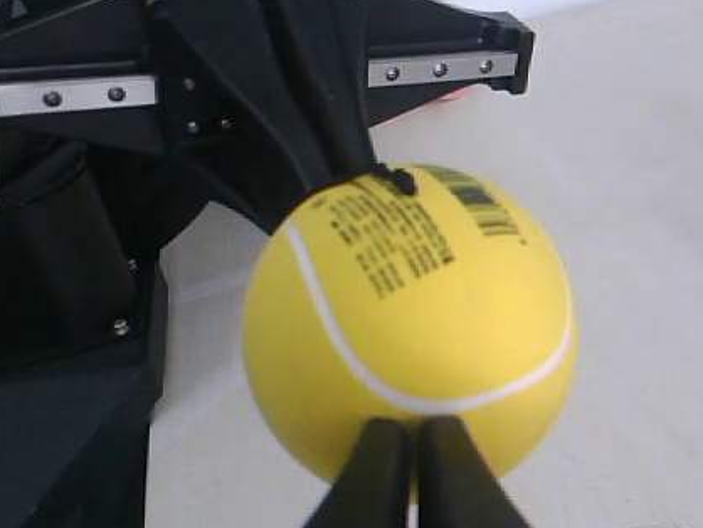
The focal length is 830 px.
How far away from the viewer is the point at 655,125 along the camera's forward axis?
1.944 feet

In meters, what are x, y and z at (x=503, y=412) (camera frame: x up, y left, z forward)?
(-0.021, -0.022, 0.117)

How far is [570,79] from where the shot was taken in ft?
2.307

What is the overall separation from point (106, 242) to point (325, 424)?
0.334m

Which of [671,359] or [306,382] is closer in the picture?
[306,382]

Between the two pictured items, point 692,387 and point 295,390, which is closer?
point 295,390

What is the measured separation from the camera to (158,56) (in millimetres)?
215

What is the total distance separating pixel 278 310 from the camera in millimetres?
125

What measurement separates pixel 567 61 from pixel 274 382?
2.253ft

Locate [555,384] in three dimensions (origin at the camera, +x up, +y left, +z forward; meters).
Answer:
(-0.018, -0.031, 0.122)

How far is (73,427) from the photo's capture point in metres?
0.400

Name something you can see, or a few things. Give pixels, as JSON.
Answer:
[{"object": "barcode label", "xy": [476, 205]}]

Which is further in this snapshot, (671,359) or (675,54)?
(675,54)

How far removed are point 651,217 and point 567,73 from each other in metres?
0.276

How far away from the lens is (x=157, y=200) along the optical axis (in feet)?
1.841

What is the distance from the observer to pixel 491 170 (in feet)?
1.910

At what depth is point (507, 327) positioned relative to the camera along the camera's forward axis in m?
0.118

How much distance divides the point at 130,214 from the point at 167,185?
4.1 centimetres
